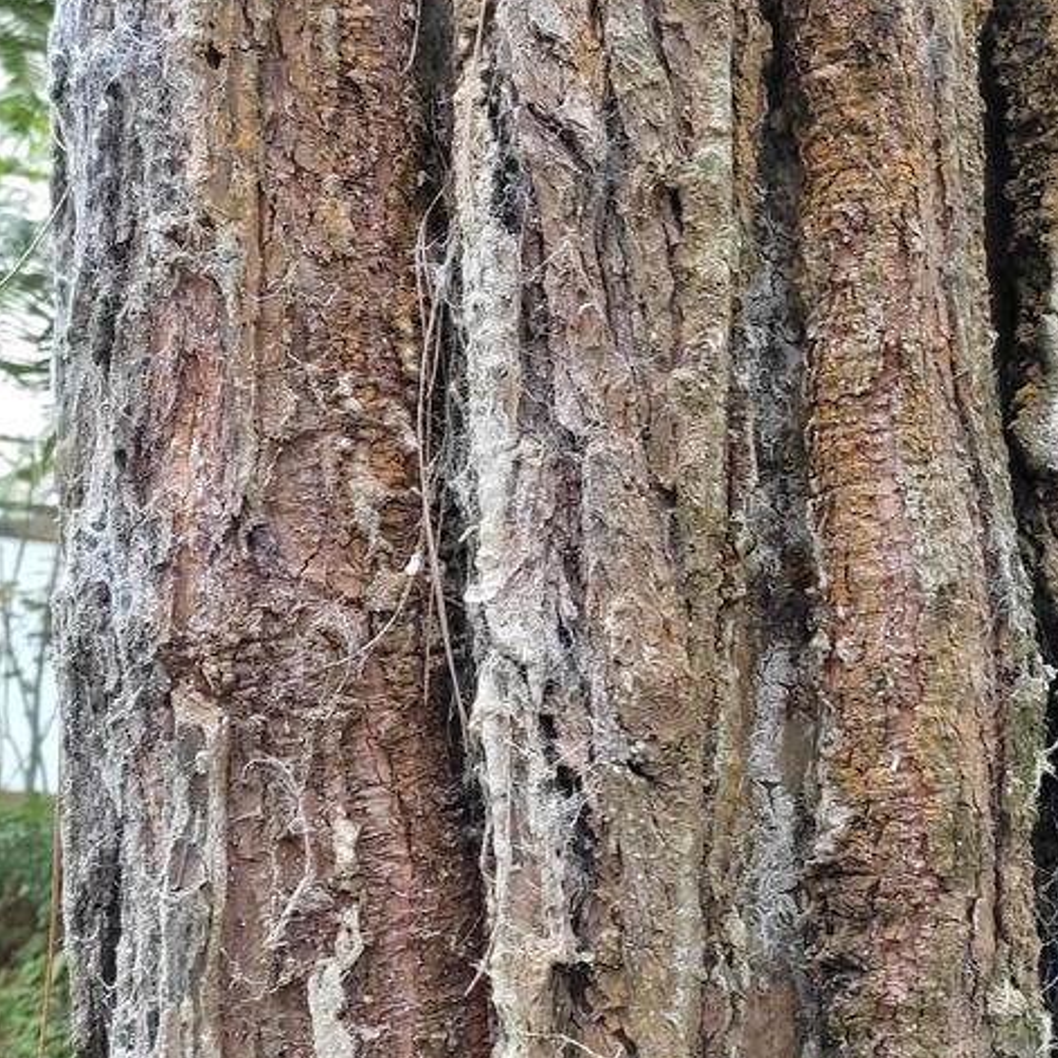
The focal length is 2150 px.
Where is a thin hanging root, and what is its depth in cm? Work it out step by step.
Position in the image: (427, 463)
Endpoints: (436, 189), (463, 737)
Size in the image = √((463 - 436)² + (737 - 189)²) = 549 px
Actual size ≈ 22.0 cm
Distance from the camera = focal length · actual size / size in the image = 2150 · 22.0 / 549 = 86.2 cm
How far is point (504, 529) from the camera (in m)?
0.805
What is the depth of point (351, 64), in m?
0.866
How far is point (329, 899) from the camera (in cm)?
80.8
